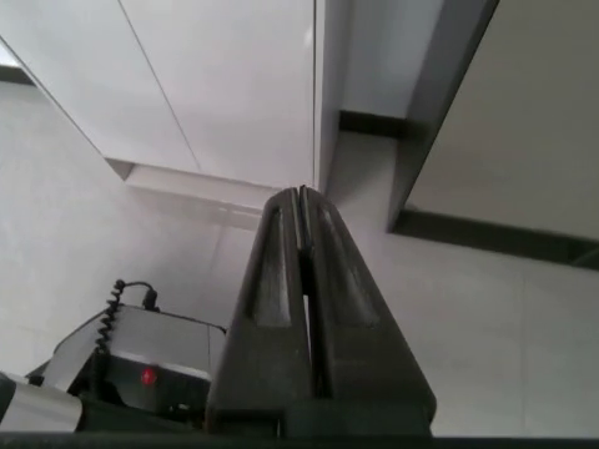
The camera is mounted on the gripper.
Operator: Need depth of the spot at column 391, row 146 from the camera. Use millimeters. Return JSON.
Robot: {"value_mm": 880}
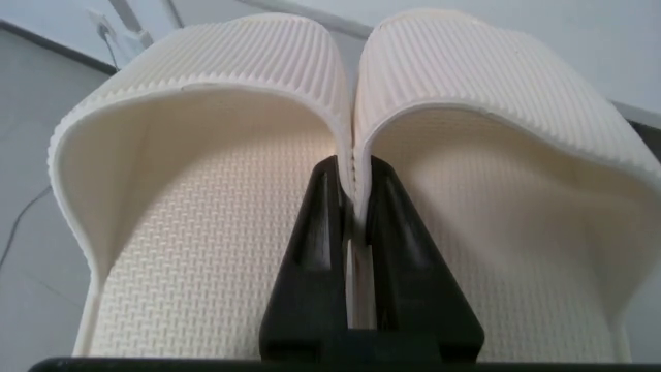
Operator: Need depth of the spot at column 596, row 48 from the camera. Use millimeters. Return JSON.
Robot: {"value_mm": 308}
